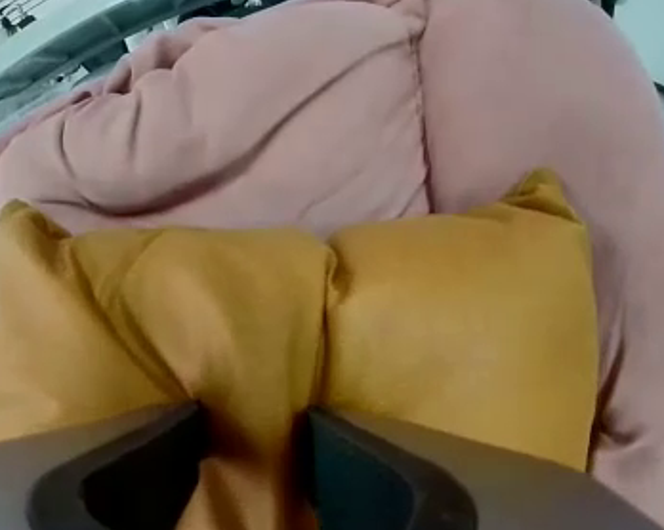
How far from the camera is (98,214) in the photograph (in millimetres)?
159

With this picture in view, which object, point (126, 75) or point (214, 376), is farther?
point (126, 75)

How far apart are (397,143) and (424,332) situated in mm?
133

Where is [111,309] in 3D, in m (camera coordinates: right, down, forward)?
(-0.084, 0.018, 0.089)

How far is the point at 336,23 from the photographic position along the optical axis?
0.158 meters

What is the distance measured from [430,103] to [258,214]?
140mm

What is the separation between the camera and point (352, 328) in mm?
111

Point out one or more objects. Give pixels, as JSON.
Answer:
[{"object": "cushion", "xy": [466, 321]}]

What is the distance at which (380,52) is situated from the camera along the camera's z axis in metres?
0.170

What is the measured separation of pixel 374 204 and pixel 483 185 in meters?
0.071

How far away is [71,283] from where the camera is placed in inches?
3.31

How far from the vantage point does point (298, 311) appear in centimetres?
10.6

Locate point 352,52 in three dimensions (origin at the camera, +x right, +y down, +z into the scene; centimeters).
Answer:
(1.9, -13.4, 16.3)

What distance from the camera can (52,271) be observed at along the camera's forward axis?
0.082 meters

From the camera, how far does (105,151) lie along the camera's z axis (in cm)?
14.0

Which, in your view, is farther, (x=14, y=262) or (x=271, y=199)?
(x=271, y=199)

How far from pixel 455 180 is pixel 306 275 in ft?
0.454

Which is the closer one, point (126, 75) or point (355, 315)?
point (355, 315)
